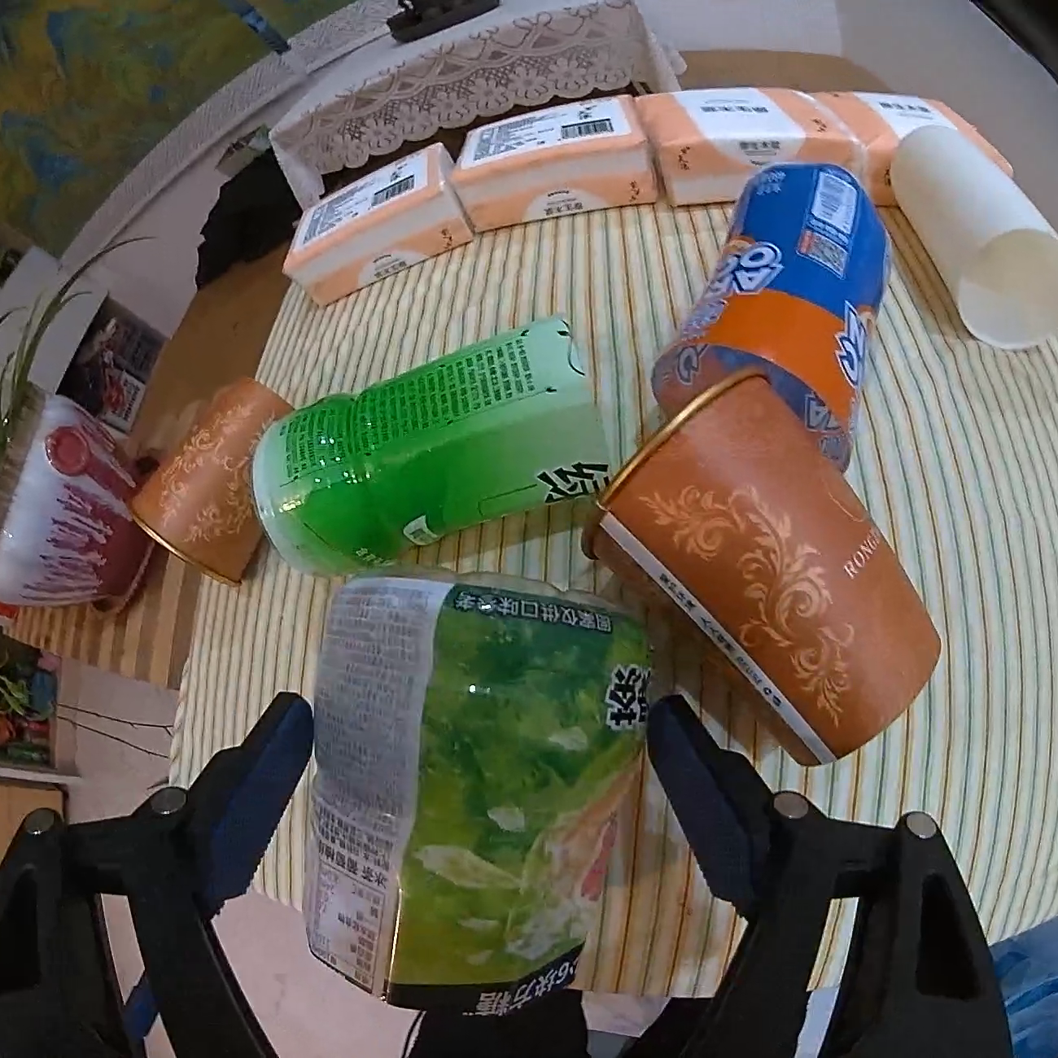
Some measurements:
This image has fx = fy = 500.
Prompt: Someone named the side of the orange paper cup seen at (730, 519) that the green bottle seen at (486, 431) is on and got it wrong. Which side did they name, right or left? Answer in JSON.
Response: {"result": "right"}

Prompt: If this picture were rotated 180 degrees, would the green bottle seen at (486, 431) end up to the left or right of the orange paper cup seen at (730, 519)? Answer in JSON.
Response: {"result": "right"}

